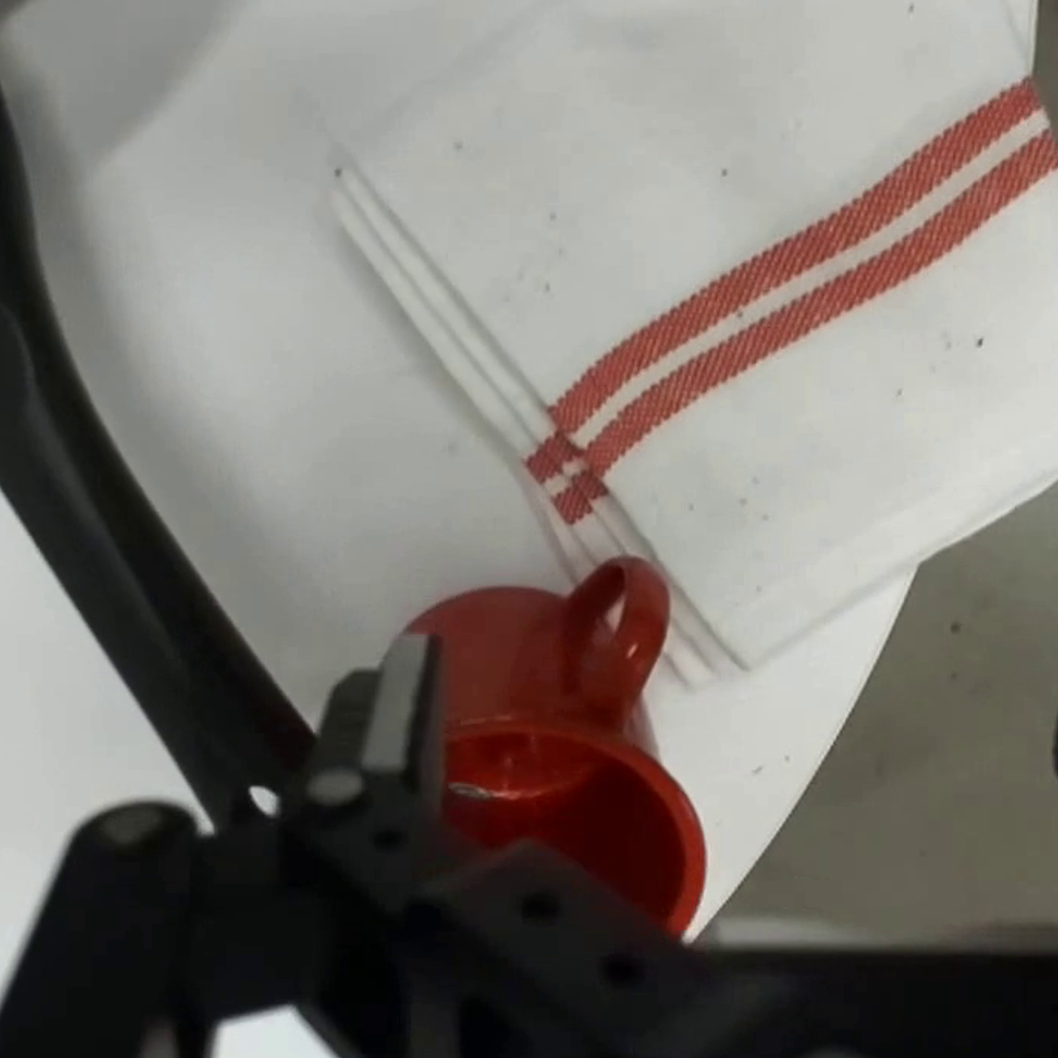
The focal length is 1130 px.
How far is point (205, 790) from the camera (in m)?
0.232
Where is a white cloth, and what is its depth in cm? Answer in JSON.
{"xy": [715, 214], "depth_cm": 27.3}
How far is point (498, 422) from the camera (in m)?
0.294
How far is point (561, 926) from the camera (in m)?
0.089
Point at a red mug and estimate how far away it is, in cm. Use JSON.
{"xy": [558, 781], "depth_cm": 30.4}
